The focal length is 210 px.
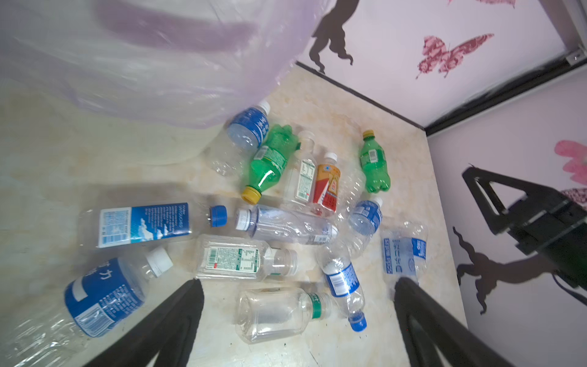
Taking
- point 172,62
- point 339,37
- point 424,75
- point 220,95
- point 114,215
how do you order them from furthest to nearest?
1. point 424,75
2. point 339,37
3. point 114,215
4. point 220,95
5. point 172,62

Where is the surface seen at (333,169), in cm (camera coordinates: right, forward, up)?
(7.7, 43.6, 1.1)

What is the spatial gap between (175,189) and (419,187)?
0.714m

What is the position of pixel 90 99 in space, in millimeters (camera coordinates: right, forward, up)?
(-125, 123, 42)

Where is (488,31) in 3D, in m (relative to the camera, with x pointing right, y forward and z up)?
(0.501, 0.532, 0.348)

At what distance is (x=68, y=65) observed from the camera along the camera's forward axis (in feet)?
0.353

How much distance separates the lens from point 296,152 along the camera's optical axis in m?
0.418

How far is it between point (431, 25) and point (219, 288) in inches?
28.58

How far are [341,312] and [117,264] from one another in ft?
1.259

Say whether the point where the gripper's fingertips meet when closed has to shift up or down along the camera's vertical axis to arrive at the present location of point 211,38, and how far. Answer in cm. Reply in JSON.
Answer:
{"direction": "up", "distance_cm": 12.5}

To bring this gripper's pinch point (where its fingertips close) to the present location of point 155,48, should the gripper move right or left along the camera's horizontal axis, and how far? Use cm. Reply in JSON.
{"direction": "left", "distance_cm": 7.6}

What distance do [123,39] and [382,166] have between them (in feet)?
1.725

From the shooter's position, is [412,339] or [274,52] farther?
[274,52]

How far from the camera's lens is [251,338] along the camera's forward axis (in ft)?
0.892

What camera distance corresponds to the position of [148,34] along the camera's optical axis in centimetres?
10.5

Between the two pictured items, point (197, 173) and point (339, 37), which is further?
point (339, 37)

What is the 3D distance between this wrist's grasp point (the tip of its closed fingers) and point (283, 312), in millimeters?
248

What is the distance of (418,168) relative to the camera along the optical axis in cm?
72.3

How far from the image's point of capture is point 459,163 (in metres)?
0.766

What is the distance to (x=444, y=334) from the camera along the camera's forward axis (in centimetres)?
6.4

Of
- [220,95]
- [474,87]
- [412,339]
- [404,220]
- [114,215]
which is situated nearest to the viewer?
[412,339]

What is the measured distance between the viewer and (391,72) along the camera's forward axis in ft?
2.120

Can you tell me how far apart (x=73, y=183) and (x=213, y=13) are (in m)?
0.310

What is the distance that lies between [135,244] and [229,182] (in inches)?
6.18

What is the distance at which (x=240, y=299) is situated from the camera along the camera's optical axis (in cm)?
32.8

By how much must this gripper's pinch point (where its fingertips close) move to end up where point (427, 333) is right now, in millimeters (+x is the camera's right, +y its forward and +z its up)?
(47, -21, -2)

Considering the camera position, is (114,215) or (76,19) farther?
(114,215)
